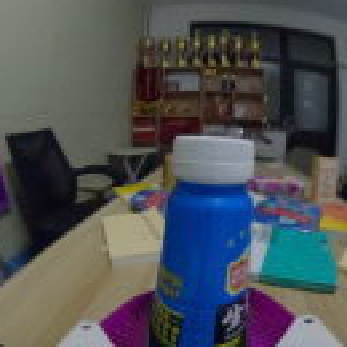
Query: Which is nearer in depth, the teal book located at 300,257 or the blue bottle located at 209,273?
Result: That would be the blue bottle.
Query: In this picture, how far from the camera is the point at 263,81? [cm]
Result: 295 cm.
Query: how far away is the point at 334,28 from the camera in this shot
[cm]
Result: The point at 334,28 sits about 259 cm away.
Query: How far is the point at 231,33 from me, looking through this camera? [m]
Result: It's about 3.12 m away.
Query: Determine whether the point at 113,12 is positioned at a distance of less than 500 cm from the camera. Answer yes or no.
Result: yes
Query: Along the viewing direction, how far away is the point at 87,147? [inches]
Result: 93 in, roughly.
